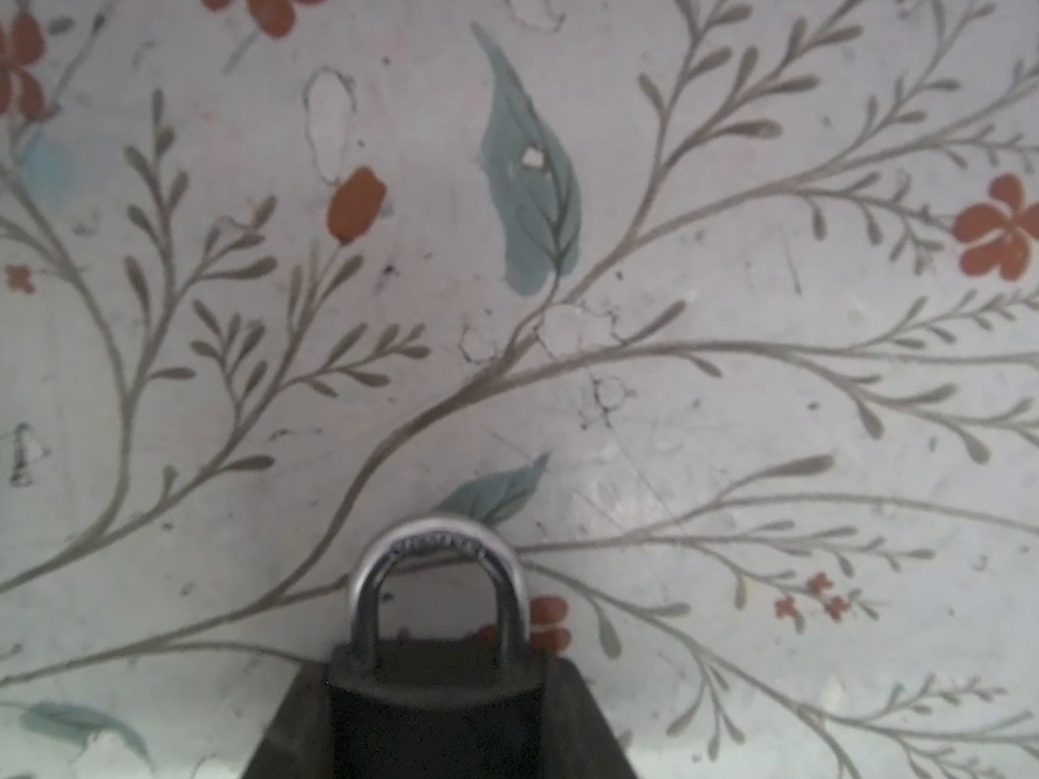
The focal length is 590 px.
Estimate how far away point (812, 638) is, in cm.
9.8
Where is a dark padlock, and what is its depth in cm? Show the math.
Pixel: (433, 704)
Endpoints: (328, 683), (542, 692)
Apparent size = sqrt((542 - 328)^2 + (692 - 683)^2) = 214 px
True size: about 3.1 cm
Distance = focal length * true size / apparent size = 590 * 3.1 / 214 = 8.5 cm
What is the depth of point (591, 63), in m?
0.08
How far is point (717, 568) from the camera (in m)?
0.09
